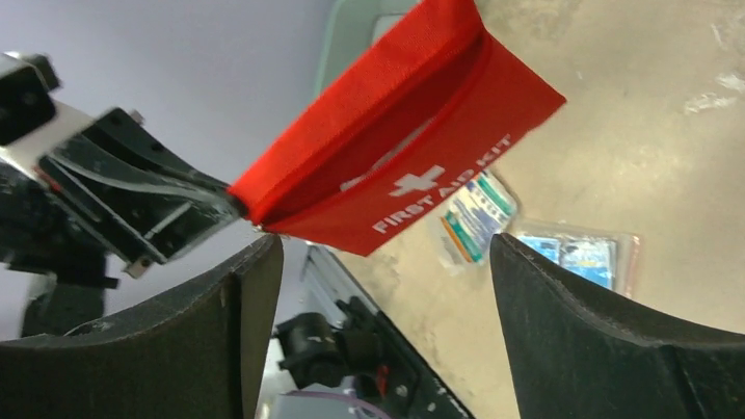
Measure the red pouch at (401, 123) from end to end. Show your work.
Actual size ≈ 16.8 cm
Edges: (268, 230), (500, 44)
Size in the image = √((500 − 268)² + (230 − 44)²) = 297 px
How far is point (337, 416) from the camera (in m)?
0.739
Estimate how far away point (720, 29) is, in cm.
33.0
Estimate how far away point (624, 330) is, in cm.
7.0
